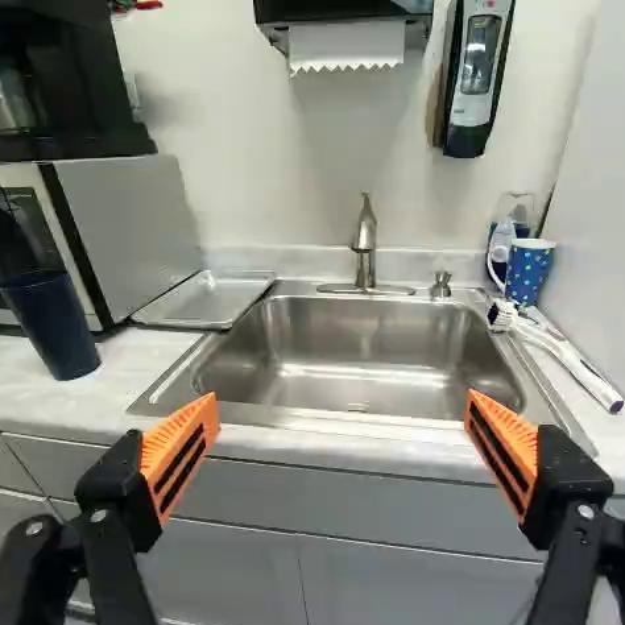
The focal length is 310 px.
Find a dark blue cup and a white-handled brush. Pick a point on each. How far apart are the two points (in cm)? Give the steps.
Dark blue cup: at (41, 297), depth ≈ 44.1 cm
White-handled brush: at (504, 319), depth ≈ 60.7 cm
Offset in the image plane ≈ 74.5 cm
Depth offset = 60.7 − 44.1 = 16.6 cm
Distance = √(offset in the image plane² + depth offset²) = √(74.5² + 16.6²) = 76.3 cm
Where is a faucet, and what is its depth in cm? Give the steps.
Position in the image: (363, 243)
Edge pixels: (366, 293), (369, 195)
Size in pixels = √((369 − 366)² + (293 − 195)²) = 98 px
True size ≈ 23.5 cm
Distance from the camera = focal length × true size / size in pixels = 310 × 23.5 / 98 = 74.3 cm
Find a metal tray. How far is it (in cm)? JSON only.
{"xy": [214, 297], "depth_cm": 80.4}
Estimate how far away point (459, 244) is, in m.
0.856
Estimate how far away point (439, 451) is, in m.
0.383
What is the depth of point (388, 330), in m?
0.812
